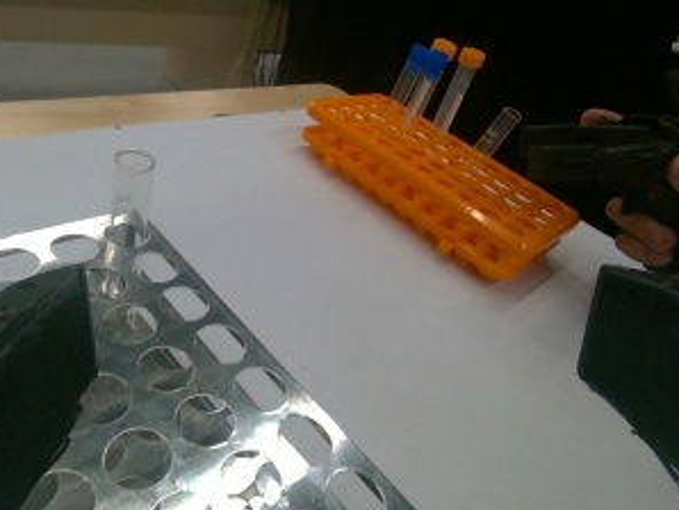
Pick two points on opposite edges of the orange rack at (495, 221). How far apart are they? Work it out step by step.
Actual size: about 23.8 cm
Edges: (309, 109), (542, 251)
Size in pixels = sqrt((542 - 309)^2 + (251 - 109)^2) = 273 px
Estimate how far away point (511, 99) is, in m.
1.121
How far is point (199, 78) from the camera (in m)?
2.055
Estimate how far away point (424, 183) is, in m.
0.405
